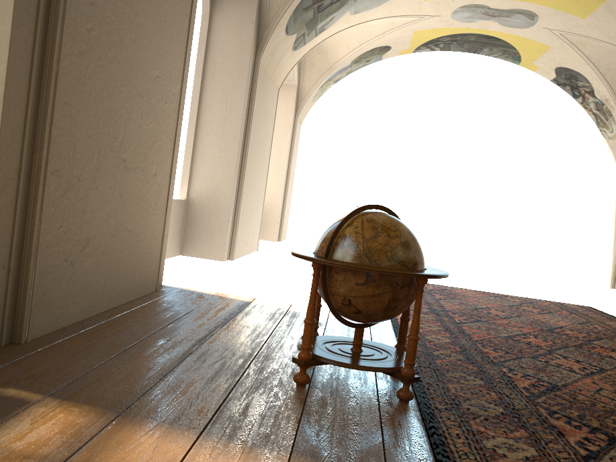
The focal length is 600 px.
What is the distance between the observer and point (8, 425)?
314 centimetres

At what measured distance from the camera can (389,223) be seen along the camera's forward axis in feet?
15.0

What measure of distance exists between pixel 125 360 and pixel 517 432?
288 centimetres

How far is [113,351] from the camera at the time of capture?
4.74 meters

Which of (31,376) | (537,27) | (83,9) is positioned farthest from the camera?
(537,27)

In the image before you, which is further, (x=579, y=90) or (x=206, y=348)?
(x=579, y=90)

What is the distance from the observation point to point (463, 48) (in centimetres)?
2063

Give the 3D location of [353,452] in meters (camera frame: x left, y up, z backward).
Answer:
(-0.26, -1.26, -3.38)

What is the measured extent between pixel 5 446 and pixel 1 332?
1.82m

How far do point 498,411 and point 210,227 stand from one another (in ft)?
27.7

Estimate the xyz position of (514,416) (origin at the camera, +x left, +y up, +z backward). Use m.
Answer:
(-1.53, -1.37, -4.38)

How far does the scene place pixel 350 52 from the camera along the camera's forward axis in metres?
18.9

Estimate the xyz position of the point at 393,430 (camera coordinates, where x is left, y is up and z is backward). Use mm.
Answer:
(-548, -1284, -3811)

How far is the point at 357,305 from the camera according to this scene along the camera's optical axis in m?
4.48

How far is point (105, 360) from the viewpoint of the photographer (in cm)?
449

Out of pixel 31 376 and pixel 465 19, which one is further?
pixel 465 19

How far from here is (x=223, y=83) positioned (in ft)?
39.2

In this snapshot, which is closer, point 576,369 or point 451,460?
point 451,460

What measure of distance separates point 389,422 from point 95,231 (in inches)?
131

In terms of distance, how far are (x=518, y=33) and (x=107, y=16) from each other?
15771mm

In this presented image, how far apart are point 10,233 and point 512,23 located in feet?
54.3

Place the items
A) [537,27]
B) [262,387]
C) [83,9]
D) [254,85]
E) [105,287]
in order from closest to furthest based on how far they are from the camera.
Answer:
1. [262,387]
2. [83,9]
3. [105,287]
4. [254,85]
5. [537,27]

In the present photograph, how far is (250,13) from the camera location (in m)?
11.9
